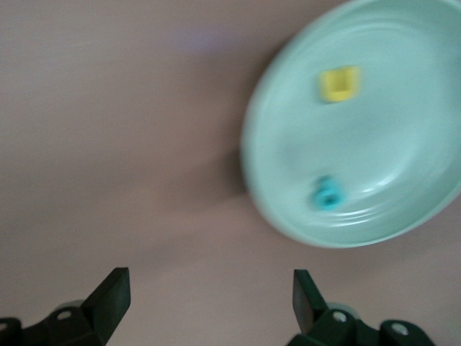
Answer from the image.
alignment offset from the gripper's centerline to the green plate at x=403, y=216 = 17.1cm right, then 0.9cm up
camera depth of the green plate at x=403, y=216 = 25.9cm
